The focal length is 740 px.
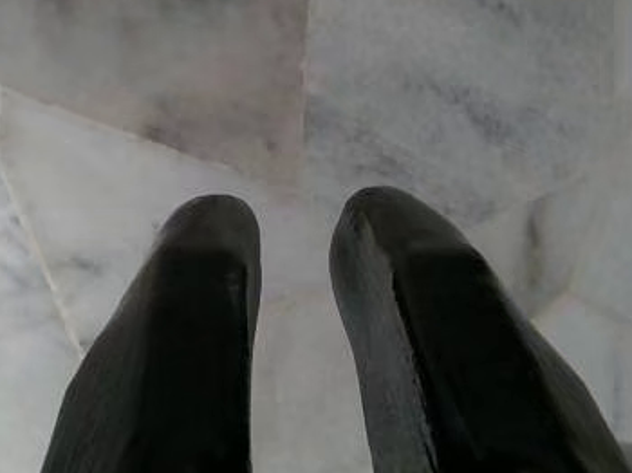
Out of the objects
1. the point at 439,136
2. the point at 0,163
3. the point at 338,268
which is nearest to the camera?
the point at 338,268

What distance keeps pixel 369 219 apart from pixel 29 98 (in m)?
0.628

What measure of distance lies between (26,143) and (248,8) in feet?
0.809

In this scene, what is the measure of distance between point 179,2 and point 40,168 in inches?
8.06

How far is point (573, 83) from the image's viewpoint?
78.9 cm

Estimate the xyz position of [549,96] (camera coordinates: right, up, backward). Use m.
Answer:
(0.241, 0.146, -0.779)

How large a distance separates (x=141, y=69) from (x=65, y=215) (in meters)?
0.153

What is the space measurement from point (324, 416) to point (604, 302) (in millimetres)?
317

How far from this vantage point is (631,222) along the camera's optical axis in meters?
0.807

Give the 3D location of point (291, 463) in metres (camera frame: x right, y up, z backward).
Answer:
(-0.024, -0.208, -0.700)

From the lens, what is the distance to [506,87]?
0.764 meters

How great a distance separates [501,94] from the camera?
76.2 cm

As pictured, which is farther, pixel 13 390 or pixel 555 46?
pixel 555 46

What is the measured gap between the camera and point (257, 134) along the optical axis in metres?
0.696

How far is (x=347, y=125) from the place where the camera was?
717 millimetres

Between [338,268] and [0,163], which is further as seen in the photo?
[0,163]

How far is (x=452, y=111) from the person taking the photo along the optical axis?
746 millimetres

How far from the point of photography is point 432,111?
74.0 cm

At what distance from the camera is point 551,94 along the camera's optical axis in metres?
0.780

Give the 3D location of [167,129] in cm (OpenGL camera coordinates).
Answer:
(-13.9, 10.0, -67.5)

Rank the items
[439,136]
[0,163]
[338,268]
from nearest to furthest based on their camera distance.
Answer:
1. [338,268]
2. [0,163]
3. [439,136]

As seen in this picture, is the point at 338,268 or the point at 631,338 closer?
the point at 338,268

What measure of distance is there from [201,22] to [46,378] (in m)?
0.358
